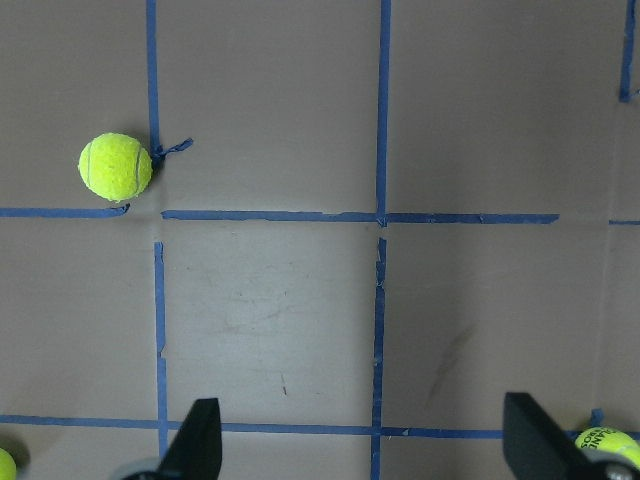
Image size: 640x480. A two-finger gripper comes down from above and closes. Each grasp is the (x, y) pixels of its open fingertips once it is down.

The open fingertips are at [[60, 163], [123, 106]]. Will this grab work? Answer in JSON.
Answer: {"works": false, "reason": "slips"}

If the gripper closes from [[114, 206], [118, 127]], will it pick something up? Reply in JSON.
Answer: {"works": true}

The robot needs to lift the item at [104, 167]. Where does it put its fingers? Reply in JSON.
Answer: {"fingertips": [[118, 210], [120, 124]]}

